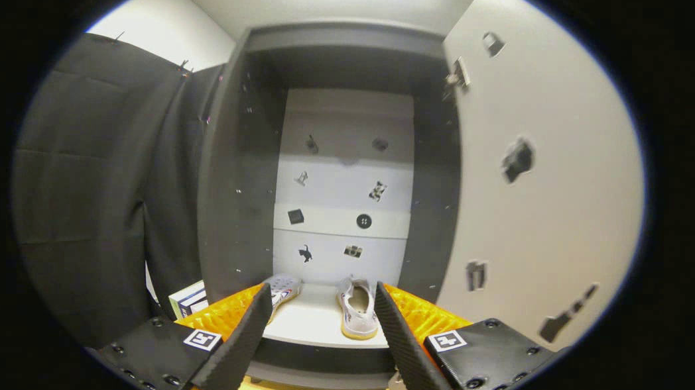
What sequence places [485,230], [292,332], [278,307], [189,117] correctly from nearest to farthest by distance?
1. [485,230]
2. [292,332]
3. [278,307]
4. [189,117]

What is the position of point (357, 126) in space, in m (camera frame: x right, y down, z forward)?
(0.029, -0.208, 0.547)

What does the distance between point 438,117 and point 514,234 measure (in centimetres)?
29.4

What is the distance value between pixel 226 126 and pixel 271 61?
0.19 meters

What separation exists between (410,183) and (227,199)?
1.385 feet

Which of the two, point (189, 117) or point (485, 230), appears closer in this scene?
point (485, 230)

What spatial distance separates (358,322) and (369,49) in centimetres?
52.8

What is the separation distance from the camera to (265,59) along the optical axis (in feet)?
1.03

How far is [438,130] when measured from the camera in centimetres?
36.4

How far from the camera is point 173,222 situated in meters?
0.61

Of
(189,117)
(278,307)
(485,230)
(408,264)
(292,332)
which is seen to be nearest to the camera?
(485,230)

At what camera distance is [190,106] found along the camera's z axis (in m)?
0.63

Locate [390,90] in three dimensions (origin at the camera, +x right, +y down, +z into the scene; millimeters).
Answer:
(118, -316, 505)

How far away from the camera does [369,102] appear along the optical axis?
54.2 cm

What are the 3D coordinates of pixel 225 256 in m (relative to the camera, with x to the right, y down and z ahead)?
(-0.189, 0.111, 0.290)

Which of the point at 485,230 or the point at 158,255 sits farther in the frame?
the point at 158,255

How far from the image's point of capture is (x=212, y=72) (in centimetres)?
63.6

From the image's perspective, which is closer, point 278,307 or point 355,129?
point 278,307

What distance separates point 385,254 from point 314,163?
1.069ft

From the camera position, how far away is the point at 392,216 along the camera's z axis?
53.7 centimetres

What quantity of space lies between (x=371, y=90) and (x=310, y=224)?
0.44m

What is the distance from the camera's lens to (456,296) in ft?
0.75

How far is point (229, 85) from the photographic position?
0.25 meters
